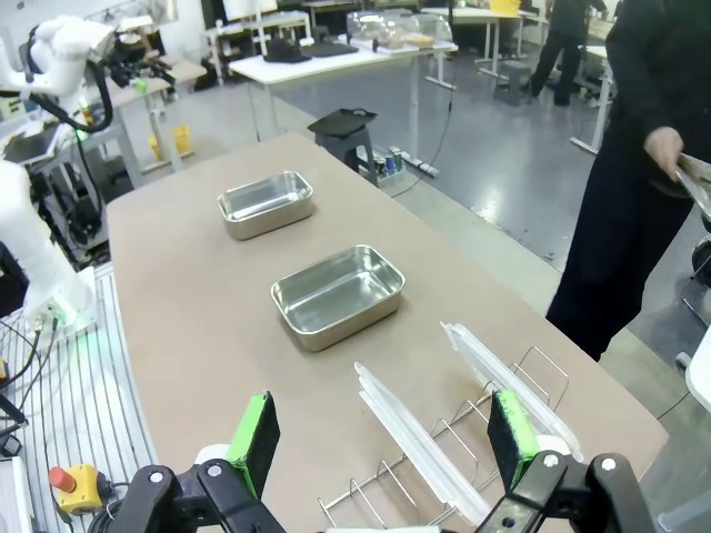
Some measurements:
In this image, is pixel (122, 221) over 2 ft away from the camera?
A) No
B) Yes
B
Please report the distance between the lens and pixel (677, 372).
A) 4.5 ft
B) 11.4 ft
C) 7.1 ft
A
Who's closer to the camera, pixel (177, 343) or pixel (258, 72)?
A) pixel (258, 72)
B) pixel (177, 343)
B
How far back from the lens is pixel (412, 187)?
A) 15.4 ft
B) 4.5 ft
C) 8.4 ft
C
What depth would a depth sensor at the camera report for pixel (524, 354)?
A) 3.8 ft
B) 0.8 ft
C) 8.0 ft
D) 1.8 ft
D
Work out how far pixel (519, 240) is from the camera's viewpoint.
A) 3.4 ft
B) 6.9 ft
B
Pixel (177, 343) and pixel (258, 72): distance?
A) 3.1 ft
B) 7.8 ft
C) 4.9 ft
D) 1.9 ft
C
